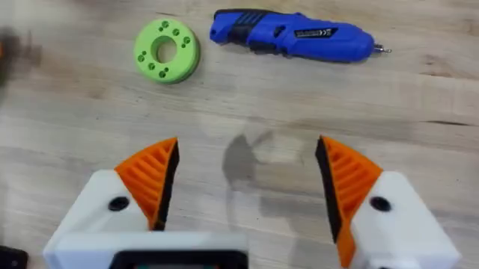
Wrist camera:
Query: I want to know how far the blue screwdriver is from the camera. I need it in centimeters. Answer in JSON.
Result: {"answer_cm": 33.0}
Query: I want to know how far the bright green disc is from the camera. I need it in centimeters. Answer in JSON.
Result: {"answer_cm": 39.1}
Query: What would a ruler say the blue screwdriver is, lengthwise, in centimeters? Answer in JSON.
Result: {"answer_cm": 21.8}
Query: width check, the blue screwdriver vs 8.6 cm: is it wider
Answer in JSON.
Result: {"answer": false}
